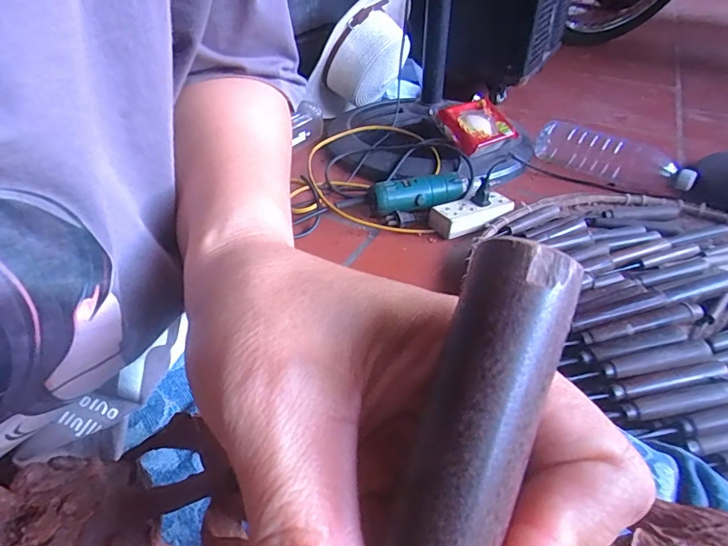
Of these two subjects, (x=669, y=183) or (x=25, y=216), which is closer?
(x=25, y=216)

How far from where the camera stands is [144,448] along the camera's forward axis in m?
0.19

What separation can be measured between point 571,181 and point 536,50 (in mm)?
391

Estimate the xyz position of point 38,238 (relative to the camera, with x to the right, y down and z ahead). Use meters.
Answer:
(-0.084, -0.009, 0.121)

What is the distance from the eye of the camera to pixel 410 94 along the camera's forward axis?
1.13 meters

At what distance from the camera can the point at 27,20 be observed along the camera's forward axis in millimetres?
104

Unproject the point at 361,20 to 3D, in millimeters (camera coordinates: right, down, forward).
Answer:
(-4, -475, 883)

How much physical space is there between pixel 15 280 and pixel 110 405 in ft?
0.41

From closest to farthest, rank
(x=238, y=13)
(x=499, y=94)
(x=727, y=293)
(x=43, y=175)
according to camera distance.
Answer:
1. (x=43, y=175)
2. (x=238, y=13)
3. (x=727, y=293)
4. (x=499, y=94)

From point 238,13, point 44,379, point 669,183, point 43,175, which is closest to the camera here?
point 43,175

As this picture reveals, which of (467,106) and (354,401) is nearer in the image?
(354,401)

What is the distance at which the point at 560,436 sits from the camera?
8.8 cm

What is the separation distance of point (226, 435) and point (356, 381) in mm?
28

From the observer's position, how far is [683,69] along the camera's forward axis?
48.39 inches

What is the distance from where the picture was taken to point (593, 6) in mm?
1684

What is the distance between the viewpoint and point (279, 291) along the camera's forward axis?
111 mm

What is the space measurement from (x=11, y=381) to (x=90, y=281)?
3.4 centimetres

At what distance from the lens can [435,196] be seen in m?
0.71

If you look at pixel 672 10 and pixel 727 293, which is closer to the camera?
pixel 727 293

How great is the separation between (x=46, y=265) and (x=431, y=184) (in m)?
0.64

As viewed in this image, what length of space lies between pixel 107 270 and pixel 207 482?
0.08m

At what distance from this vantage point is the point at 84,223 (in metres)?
0.13

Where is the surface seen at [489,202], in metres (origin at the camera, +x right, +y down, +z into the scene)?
(0.187, -0.105, 0.697)
